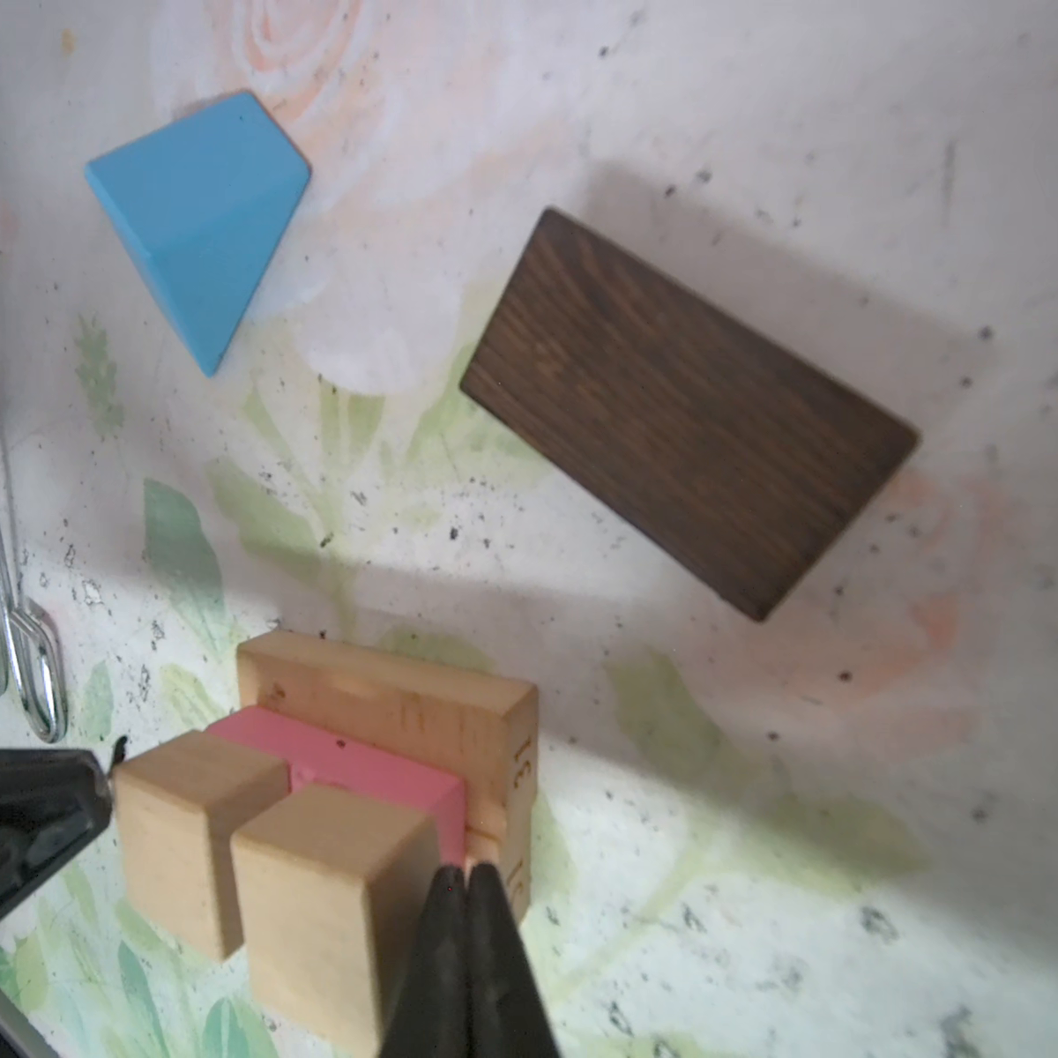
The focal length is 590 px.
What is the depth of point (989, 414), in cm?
7.8
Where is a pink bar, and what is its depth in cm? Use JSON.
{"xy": [325, 758], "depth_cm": 12.0}
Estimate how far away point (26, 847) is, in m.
0.108
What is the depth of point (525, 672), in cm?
12.1
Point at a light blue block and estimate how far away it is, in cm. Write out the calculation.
Location: (202, 189)
Endpoints: (141, 274), (309, 177)
Span in pixels = √((309 − 141)² + (274 − 177)²) = 194 px
Physical span ≈ 4.0 cm
Depth = focal length × physical span ÷ span in pixels = 590 × 4.0 ÷ 194 = 12.2 cm
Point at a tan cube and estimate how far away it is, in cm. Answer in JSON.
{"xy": [196, 784], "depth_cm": 10.9}
